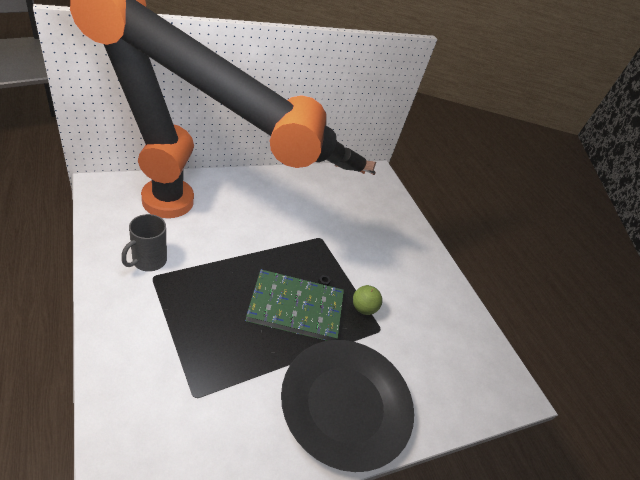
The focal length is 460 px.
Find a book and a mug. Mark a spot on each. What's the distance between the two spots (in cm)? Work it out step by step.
Book: at (296, 306), depth ≈ 104.3 cm
Mug: at (146, 248), depth ≈ 99.5 cm
Difference in the image plane ≈ 34.4 cm
Depth difference = 104.3 - 99.5 = 4.8 cm
Distance = √(difference in the image plane² + depth difference²) = √(34.4² + 4.8²) = 34.7 cm
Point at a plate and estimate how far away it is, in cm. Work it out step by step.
Position in the image: (347, 406)
Edge pixels: (282, 406), (413, 406)
Size in the image = 413 - 282 = 131 px
Physical size ≈ 26.5 cm
Distance = focal length × physical size / size in the image = 460 × 26.5 / 131 = 93.1 cm
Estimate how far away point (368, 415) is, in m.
0.918
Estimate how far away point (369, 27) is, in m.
3.650
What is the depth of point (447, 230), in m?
2.757
